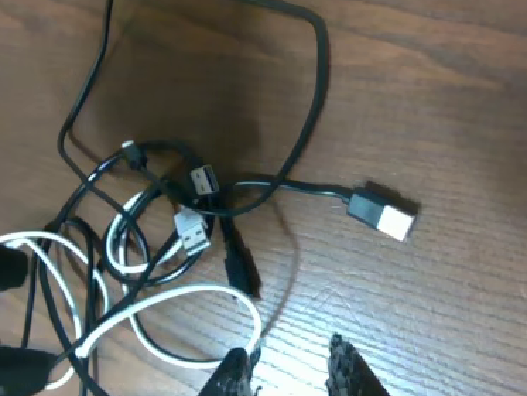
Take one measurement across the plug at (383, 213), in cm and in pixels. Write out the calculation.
Actual size ≈ 2.8 cm
Opposite edges: (350, 197), (410, 227)
Size in the image = √((410 - 350)² + (227 - 197)²) = 67 px
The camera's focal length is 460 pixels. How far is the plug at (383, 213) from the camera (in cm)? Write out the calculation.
Distance from the camera = focal length × actual size / size in the image = 460 × 2.8 / 67 = 19.2 cm
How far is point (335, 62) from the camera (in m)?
0.215
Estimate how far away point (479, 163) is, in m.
0.191
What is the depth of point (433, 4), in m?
0.199
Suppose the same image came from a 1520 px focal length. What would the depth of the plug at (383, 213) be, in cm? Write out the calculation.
Distance from the camera = focal length × actual size / size in the image = 1520 × 2.8 / 67 = 63.5 cm
